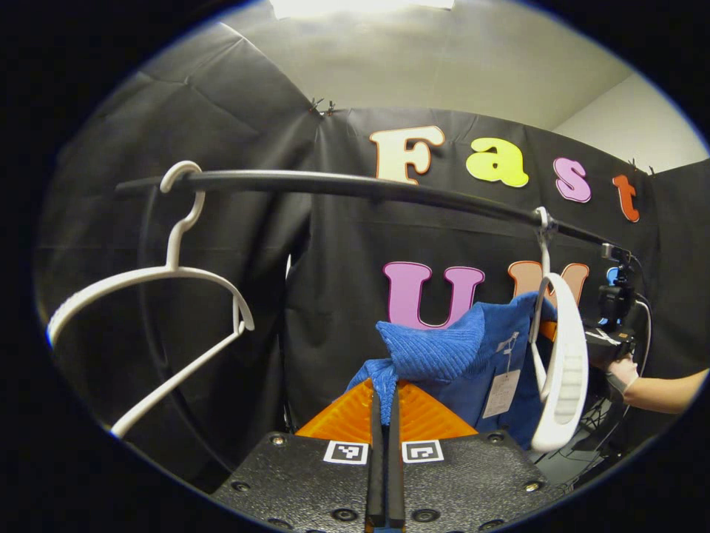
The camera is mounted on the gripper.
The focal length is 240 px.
**Question:** Along the viewing direction, how far away is pixel [441, 260]?
a. 33.3 cm b. 70.3 cm
**Answer:** b. 70.3 cm

**Question:** Which sits closer to the camera, pixel [418, 375] or pixel [287, 143], in this frame?
a. pixel [418, 375] b. pixel [287, 143]
**Answer:** a. pixel [418, 375]

**Question:** In this picture, how far from the camera is pixel [542, 138]?
a. 28.7 cm b. 126.4 cm c. 13.7 cm d. 60.3 cm
**Answer:** d. 60.3 cm

**Question:** How far back from the lens is pixel [267, 155]?
a. 27.7 cm b. 60.0 cm c. 130.1 cm
**Answer:** b. 60.0 cm

